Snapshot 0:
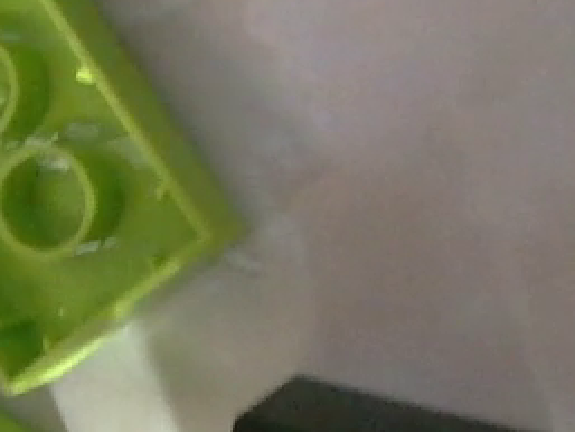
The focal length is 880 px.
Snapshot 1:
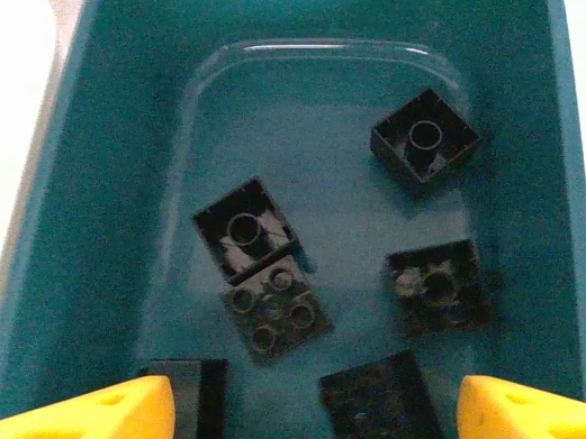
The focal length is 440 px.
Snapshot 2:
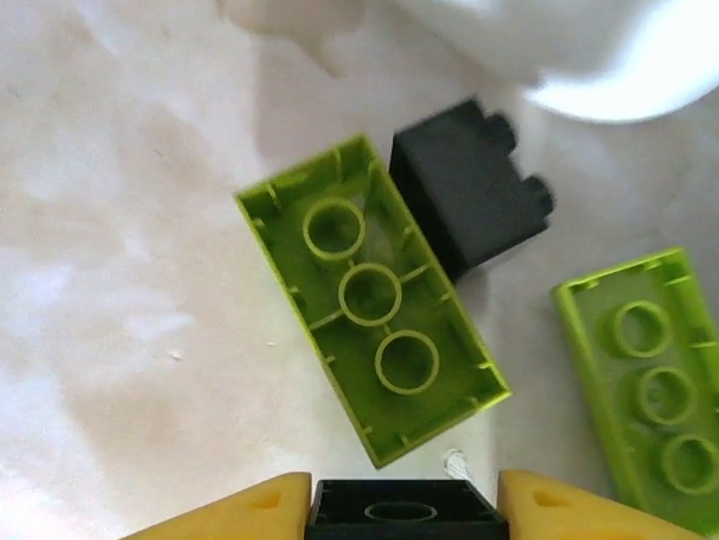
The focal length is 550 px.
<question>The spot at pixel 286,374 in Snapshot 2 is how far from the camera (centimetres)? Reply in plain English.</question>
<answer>I'd say 13.2 cm.</answer>
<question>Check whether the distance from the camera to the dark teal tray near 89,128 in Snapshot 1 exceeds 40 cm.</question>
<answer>No.</answer>
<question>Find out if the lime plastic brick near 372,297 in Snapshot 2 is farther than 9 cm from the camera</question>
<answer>Yes.</answer>
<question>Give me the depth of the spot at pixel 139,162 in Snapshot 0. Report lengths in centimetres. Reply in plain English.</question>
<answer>That's 10.4 cm.</answer>
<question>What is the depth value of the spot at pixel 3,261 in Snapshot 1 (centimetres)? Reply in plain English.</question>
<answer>13.9 cm or so.</answer>
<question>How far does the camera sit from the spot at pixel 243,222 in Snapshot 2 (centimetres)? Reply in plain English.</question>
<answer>13.9 cm or so.</answer>
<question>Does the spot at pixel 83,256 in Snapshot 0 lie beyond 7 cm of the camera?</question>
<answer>Yes.</answer>
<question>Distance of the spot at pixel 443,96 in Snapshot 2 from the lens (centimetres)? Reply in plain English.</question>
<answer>That's 14.7 cm.</answer>
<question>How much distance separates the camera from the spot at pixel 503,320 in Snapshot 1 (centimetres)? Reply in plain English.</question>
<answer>Approximately 14.7 cm.</answer>
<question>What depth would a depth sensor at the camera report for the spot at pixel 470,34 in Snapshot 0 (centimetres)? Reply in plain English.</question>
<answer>9.8 cm.</answer>
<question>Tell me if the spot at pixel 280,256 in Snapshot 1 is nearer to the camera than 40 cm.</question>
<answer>Yes.</answer>
